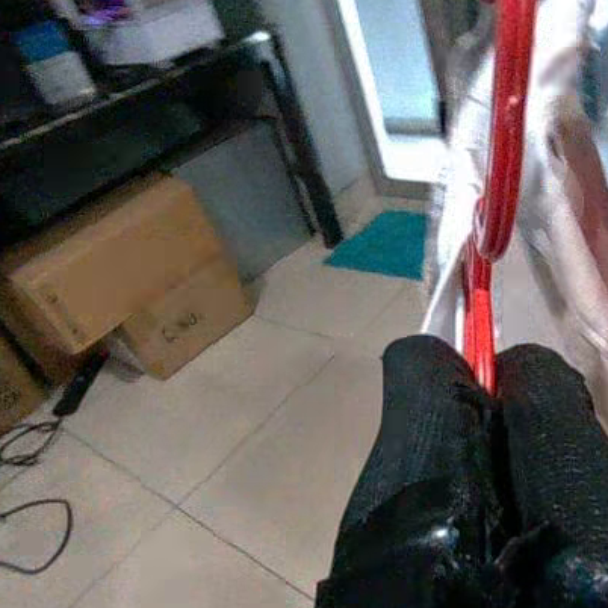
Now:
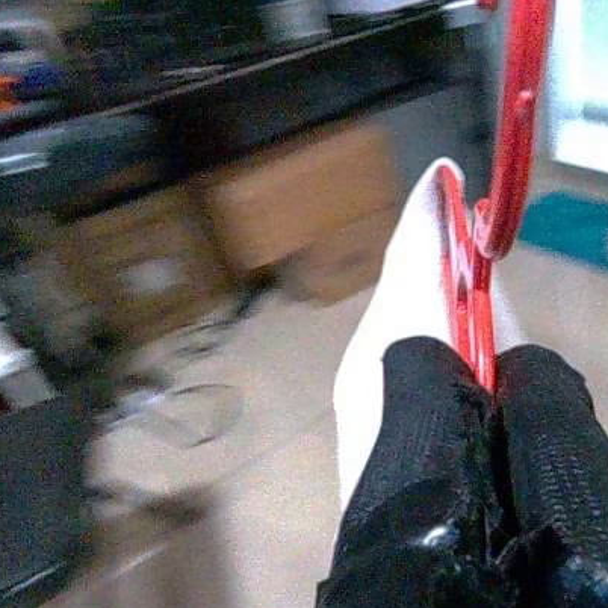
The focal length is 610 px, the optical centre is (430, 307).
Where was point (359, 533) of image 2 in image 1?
on the gripper
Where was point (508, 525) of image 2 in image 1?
on the gripper
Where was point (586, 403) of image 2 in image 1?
on the gripper
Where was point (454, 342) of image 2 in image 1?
moved
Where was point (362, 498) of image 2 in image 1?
on the gripper
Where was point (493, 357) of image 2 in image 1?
on the gripper
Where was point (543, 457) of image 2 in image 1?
on the gripper
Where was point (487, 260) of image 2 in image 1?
on the gripper
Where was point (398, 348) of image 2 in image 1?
on the gripper
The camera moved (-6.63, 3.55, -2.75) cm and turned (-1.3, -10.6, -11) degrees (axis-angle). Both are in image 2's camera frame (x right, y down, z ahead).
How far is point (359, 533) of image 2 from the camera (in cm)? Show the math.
In image 1: it moves with the camera, so can't triangulate
Depth by eye ~ 6.2 cm
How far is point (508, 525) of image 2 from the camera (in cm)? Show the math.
In image 1: it moves with the camera, so can't triangulate
Depth by eye ~ 6.4 cm
